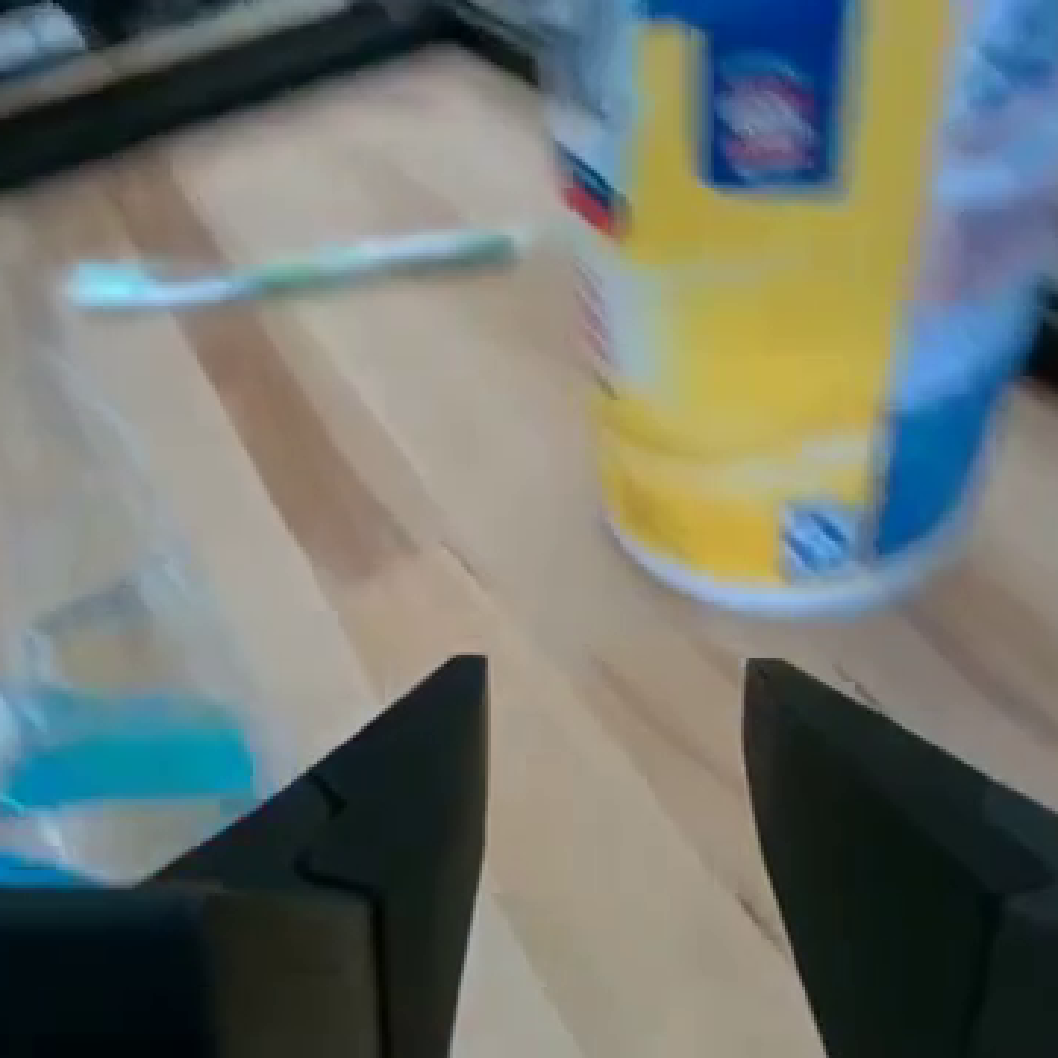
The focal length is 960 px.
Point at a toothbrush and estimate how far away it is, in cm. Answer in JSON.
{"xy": [110, 283], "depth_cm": 42.4}
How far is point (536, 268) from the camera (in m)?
0.388
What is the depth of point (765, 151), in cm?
16.1
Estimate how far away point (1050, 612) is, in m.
0.241
